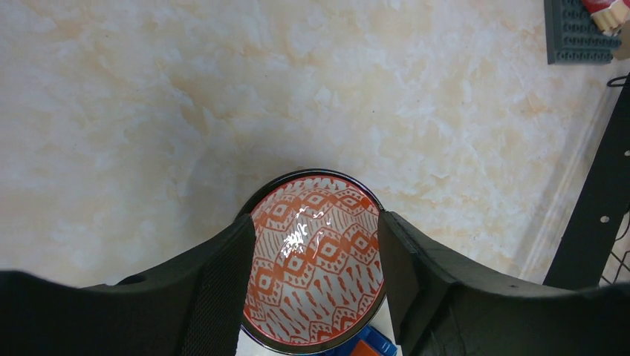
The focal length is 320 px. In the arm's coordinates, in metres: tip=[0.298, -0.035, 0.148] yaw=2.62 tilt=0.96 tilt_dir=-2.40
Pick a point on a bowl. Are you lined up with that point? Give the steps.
Bowl: at (316, 292)
Spot straight below the gripper: (274, 209)
Error right in the picture ~ 0.042 m
Error up in the picture ~ -0.069 m
Picture right, in the arm's axes = (cos(yaw), sin(yaw)) = (cos(2.62), sin(2.62)) = (-0.867, 0.498)
Picture up, in the arm's axes = (-sin(yaw), cos(yaw)) = (-0.498, -0.867)
Move = error right * picture right + error up * picture up = 0.042 * (-0.867, 0.498) + (-0.069) * (-0.498, -0.867) = (-0.002, 0.081) m
New position = tip + move = (0.298, -0.035) + (-0.002, 0.081) = (0.296, 0.046) m
Distance to move = sqrt((-0.002)**2 + 0.081**2) = 0.081 m
Lined up (within 0.02 m)? 0.081 >= 0.02, so no
